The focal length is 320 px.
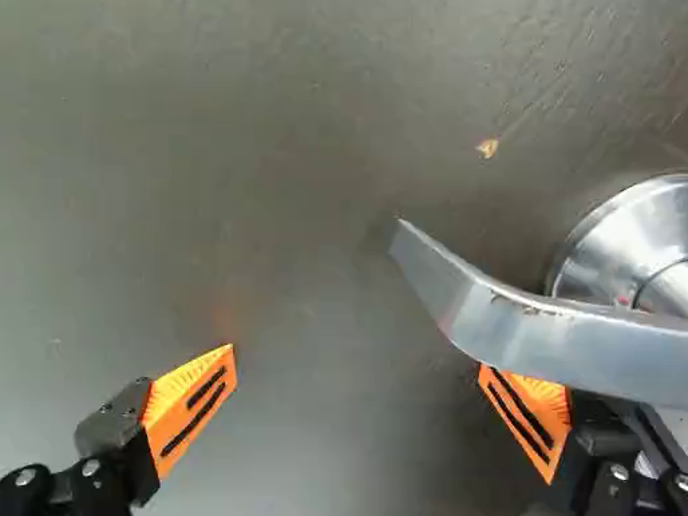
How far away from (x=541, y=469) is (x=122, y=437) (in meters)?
0.15

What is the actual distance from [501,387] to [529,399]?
0.089 ft

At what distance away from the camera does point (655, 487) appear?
92 millimetres

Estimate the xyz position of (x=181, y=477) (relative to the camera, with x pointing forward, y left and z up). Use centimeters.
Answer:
(20.9, 11.1, -15.0)

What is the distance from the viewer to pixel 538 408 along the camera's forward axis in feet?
0.40

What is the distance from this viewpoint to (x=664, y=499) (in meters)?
0.09

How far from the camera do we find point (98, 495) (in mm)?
89

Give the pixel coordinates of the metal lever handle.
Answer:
(581, 346)

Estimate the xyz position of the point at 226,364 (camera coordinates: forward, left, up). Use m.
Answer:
(0.171, 0.063, -0.058)

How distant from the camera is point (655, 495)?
0.09 meters

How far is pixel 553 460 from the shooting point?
11.0 centimetres

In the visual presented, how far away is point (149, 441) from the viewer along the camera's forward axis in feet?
0.36

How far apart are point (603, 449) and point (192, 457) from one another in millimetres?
222

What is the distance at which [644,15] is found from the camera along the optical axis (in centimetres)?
12.9
